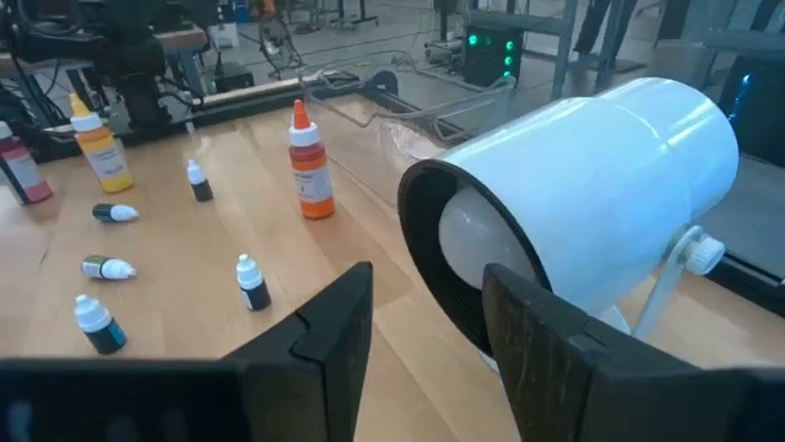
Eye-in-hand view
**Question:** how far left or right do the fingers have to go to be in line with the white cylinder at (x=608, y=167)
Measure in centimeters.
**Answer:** 7.9cm right

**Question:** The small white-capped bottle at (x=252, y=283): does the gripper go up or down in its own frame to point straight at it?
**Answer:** down

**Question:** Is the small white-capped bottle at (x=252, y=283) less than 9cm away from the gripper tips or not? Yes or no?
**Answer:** no

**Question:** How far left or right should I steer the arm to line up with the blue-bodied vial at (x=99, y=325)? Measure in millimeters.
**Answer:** 210mm left

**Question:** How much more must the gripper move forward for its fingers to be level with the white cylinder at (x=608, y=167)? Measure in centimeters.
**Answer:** 6.4cm

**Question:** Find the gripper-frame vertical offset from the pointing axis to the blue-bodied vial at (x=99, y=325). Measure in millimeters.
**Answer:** 106mm down

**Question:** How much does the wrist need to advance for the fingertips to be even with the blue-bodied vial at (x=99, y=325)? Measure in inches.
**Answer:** 5.1in

